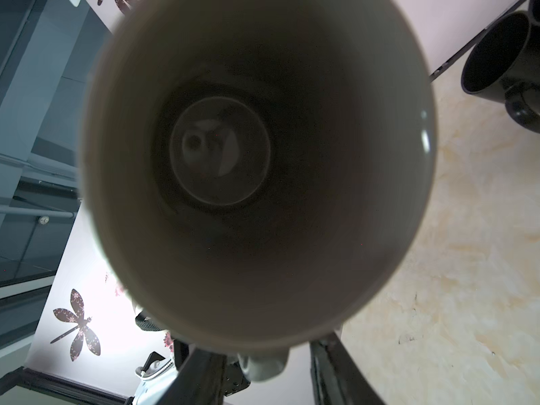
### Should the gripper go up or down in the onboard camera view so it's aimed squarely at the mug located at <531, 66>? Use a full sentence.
In my own camera frame, to point at the mug located at <531, 66> I have to go up.

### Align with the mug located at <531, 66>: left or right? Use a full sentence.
To center on the mug located at <531, 66>, the arm must translate right.

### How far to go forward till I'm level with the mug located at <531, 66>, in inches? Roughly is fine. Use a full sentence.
Only counting the approach direction, the mug located at <531, 66> is forward of the fingertip plane by 8 inches.

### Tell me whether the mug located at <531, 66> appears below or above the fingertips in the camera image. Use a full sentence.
The mug located at <531, 66> appears above the fingertips in the camera image.

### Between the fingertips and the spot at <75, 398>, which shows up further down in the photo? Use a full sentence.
The spot at <75, 398> is further down in the photo.

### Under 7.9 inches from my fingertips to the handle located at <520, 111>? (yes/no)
No

